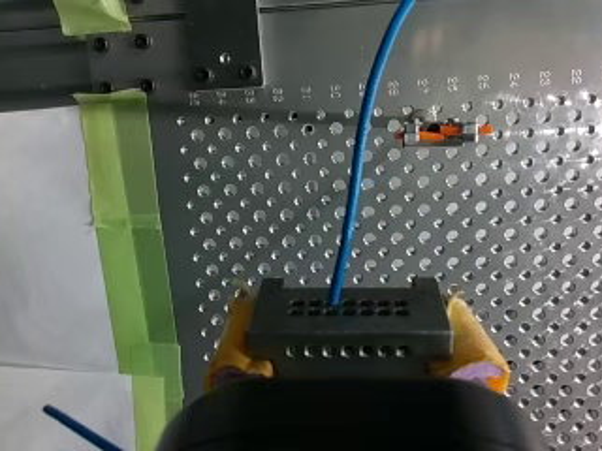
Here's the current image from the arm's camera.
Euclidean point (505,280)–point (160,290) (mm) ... 257
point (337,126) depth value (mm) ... 396
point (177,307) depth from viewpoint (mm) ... 441
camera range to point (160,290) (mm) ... 440
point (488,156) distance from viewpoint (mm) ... 385
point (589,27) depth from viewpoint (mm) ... 360
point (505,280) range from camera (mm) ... 400
